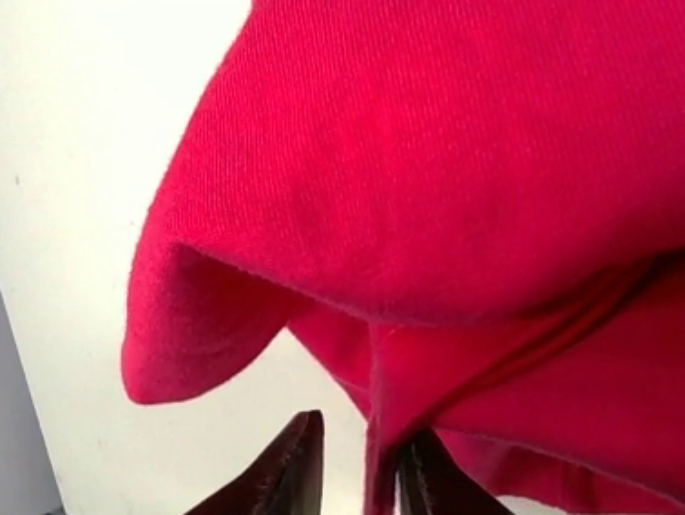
Has the red t-shirt located at (624, 193) got more than 10 centimetres of space between it and the camera?
nope
Distance of the spot at (192, 369) from the lens? I need it in cm. A rough figure will do. Reply in plain English.
The distance from the camera to the spot at (192, 369) comes out to 15 centimetres.
which of the spot at (517, 388) and the spot at (492, 9) does the camera see from farther away
Reply in plain English.
Of the spot at (517, 388) and the spot at (492, 9), the one sitting further away is the spot at (517, 388).
What's farther from the viewpoint: the spot at (357, 457) or the spot at (118, 416)? Reply in plain English.
Of the spot at (357, 457) and the spot at (118, 416), the camera is farther from the spot at (118, 416).
Of the spot at (232, 363) and the spot at (28, 512), which lies nearer to the camera? Reply in plain English.
Comparing the spot at (232, 363) and the spot at (28, 512), the smaller distance from the camera belongs to the spot at (232, 363).
how far apart the spot at (492, 9) and the red t-shirt located at (624, 193)
I need it in cm. A rough figure will do. Reply in plain English.
The spot at (492, 9) and the red t-shirt located at (624, 193) are 3 centimetres apart.
Please estimate how far the spot at (232, 363) lies from the spot at (357, 457). I need it in cm. A rough figure will do. Reply in plain English.
The direct distance between the spot at (232, 363) and the spot at (357, 457) works out to 14 centimetres.
